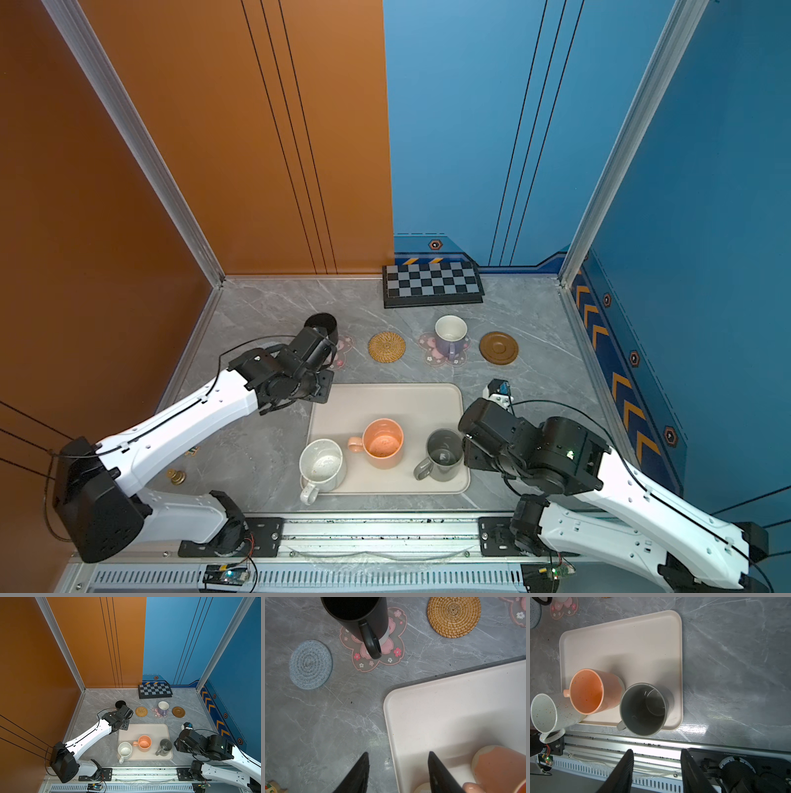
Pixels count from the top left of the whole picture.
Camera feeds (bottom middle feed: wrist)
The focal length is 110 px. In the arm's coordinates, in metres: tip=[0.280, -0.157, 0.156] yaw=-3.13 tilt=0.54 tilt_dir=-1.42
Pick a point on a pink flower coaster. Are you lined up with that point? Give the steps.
Pink flower coaster: at (393, 648)
Where the gripper would land: (403, 725)
Gap right in the image ≈ -0.019 m
Gap up in the image ≈ 0.155 m
Image right, in the arm's axes = (cos(yaw), sin(yaw)) = (cos(-3.13), sin(-3.13)) = (-1.000, -0.012)
Image up, in the arm's axes = (-sin(yaw), cos(yaw)) = (0.012, -1.000)
Move = gap right * image right + gap up * image up = -0.019 * (-1.000, -0.012) + 0.155 * (0.012, -1.000) = (0.021, -0.155) m
Goal = tip + move = (0.280, -0.157) + (0.021, -0.155) = (0.301, -0.312) m
Length of the move = sqrt(0.021^2 + (-0.155)^2) = 0.156 m
Lined up (within 0.02 m)? 0.156 >= 0.02, so no
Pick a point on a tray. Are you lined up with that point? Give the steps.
Tray: at (467, 700)
Where the gripper would land: (403, 725)
Gap right in the image ≈ 0.132 m
Gap up in the image ≈ 0.048 m
Image right, in the arm's axes = (cos(yaw), sin(yaw)) = (cos(-3.13), sin(-3.13)) = (-1.000, -0.012)
Image up, in the arm's axes = (-sin(yaw), cos(yaw)) = (0.012, -1.000)
Move = gap right * image right + gap up * image up = 0.132 * (-1.000, -0.012) + 0.048 * (0.012, -1.000) = (-0.131, -0.050) m
Goal = tip + move = (0.280, -0.157) + (-0.131, -0.050) = (0.149, -0.207) m
Length of the move = sqrt((-0.131)^2 + (-0.050)^2) = 0.140 m
Lined up (within 0.02 m)? 0.140 >= 0.02, so no
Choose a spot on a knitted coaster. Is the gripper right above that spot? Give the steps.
Knitted coaster: at (310, 664)
Where the gripper would land: (403, 725)
Gap right in the image ≈ -0.210 m
Gap up in the image ≈ 0.128 m
Image right, in the arm's axes = (cos(yaw), sin(yaw)) = (cos(-3.13), sin(-3.13)) = (-1.000, -0.012)
Image up, in the arm's axes = (-sin(yaw), cos(yaw)) = (0.012, -1.000)
Move = gap right * image right + gap up * image up = -0.210 * (-1.000, -0.012) + 0.128 * (0.012, -1.000) = (0.212, -0.125) m
Goal = tip + move = (0.280, -0.157) + (0.212, -0.125) = (0.492, -0.282) m
Length of the move = sqrt(0.212^2 + (-0.125)^2) = 0.246 m
Lined up (within 0.02 m)? 0.246 >= 0.02, so no
